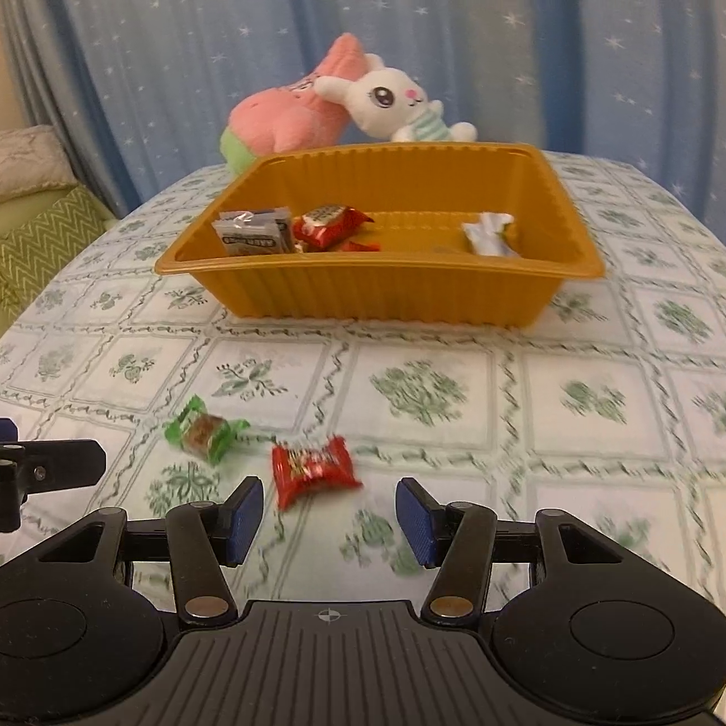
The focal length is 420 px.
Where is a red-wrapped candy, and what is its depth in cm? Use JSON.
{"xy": [300, 469], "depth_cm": 18.2}
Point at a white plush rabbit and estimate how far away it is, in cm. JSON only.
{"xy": [386, 104], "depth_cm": 39.6}
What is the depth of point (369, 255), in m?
0.21
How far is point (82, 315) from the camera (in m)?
0.36
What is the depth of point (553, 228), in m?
0.23
